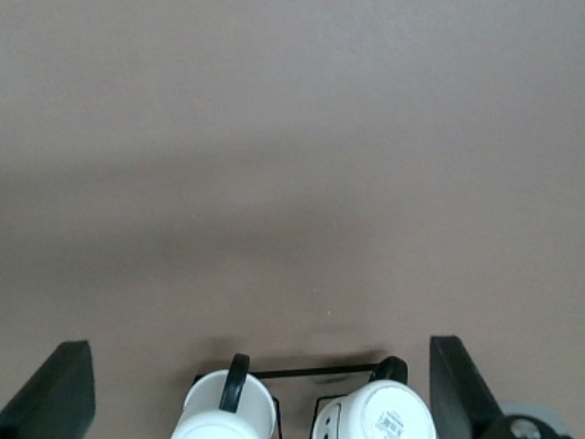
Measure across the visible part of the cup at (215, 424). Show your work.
Actual size: about 8.4 cm
Edges: (182, 416), (269, 437)
Size in pixels = sqrt((269 - 182)^2 + (437 - 416)^2) = 89 px
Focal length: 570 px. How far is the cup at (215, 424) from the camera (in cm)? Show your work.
Depth = focal length * actual size / size in pixels = 570 * 8.4 / 89 = 53.8 cm
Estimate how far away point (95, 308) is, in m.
0.639
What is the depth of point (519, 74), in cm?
60.0
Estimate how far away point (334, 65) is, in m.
0.602
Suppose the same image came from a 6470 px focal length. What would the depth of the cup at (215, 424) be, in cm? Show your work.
Depth = focal length * actual size / size in pixels = 6470 * 8.4 / 89 = 610.7 cm
